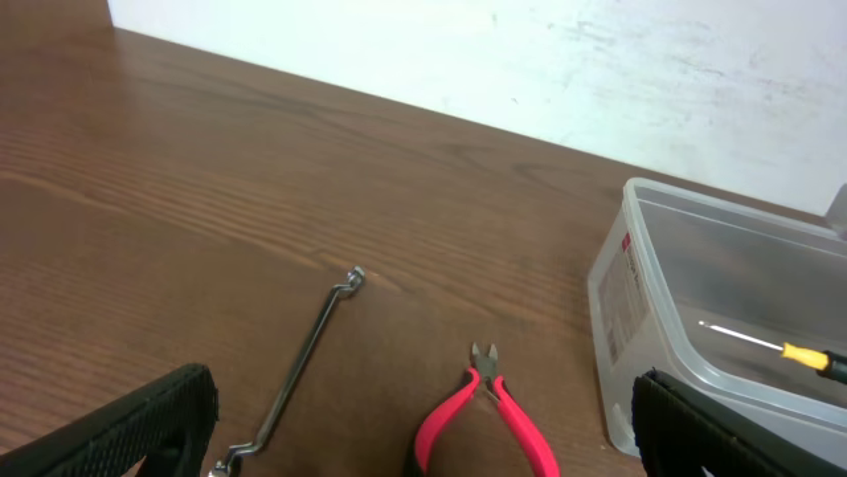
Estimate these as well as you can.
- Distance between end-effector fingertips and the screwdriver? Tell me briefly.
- It's 32.9 centimeters.
